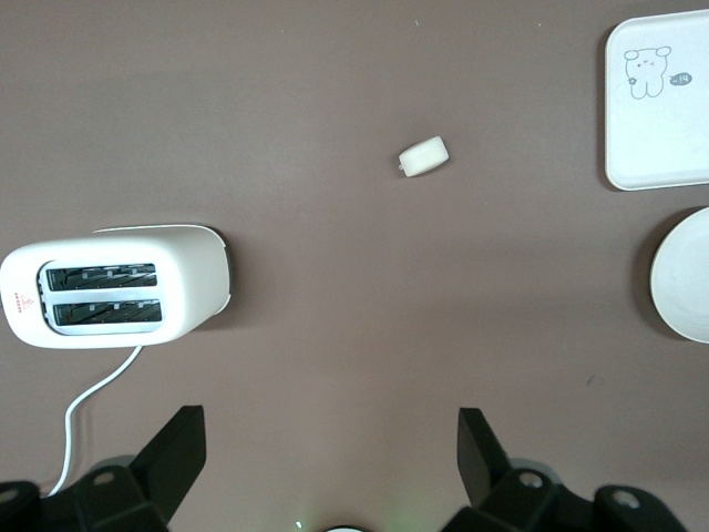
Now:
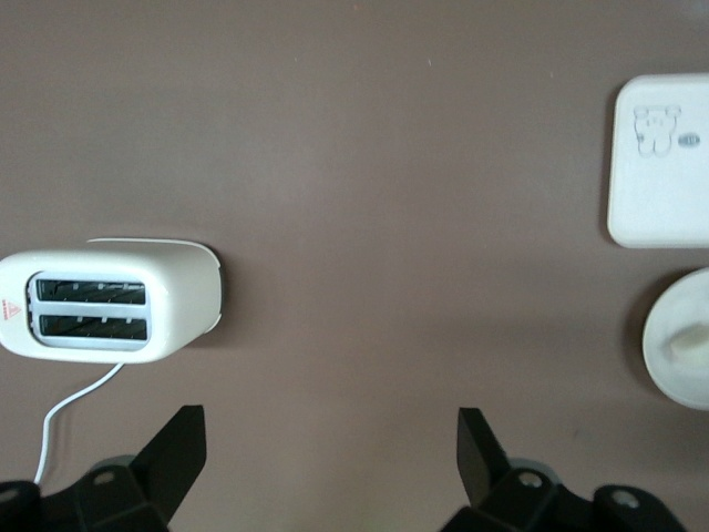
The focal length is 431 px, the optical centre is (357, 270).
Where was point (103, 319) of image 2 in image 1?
[115, 306]
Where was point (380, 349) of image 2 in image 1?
[391, 315]
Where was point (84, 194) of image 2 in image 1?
[83, 187]
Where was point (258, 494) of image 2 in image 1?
[283, 469]
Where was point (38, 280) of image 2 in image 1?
[48, 271]
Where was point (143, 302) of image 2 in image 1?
[154, 283]
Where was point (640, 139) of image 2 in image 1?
[632, 82]
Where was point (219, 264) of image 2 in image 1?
[224, 244]
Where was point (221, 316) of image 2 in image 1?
[230, 296]
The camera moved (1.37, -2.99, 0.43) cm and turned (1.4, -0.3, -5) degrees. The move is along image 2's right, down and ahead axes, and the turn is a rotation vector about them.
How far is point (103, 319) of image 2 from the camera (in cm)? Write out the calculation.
Same point in image 1: (115, 306)
Lens distortion: small
Corrected for the turn = (115, 306) rotated by (-1.4, 0.3, 5) degrees = (115, 295)
Disparity in y = 295 - 319 = -24 px
Pixels from centre = 295 - 270 = 25 px
Depth = (focal length × move down - pixels from centre × move ahead) / disparity = (431 × (-2.99) - 25 × 0.43) / (-24) = (-1288.69 - 10.75) / (-24) = -1299.44 / (-24) = 54.1 cm
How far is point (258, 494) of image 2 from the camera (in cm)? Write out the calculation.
Same point in image 1: (283, 469)
Lens distortion: small
Corrected for the turn = (283, 469) rotated by (-1.4, 0.3, 5) degrees = (267, 474)
Disparity in y = 474 - 494 = -20 px
Pixels from centre = 474 - 270 = 204 px
Depth = (focal length × move down - pixels from centre × move ahead) / disparity = (431 × (-2.99) - 204 × 0.43) / (-20) = (-1288.69 - 87.72) / (-20) = -1376.41 / (-20) = 68.8 cm
